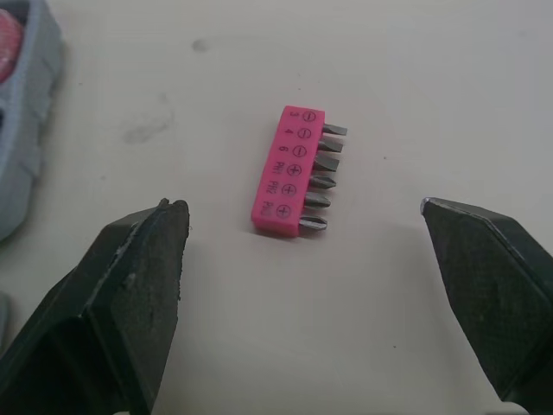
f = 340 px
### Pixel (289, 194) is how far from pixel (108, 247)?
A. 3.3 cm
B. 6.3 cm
B

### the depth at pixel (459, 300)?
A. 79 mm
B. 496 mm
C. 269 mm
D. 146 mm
A

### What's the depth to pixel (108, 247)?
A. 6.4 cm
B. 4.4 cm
A

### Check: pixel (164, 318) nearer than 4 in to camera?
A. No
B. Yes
B

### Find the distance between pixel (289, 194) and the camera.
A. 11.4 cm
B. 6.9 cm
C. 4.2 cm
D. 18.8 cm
A

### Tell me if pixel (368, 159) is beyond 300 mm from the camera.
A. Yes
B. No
B

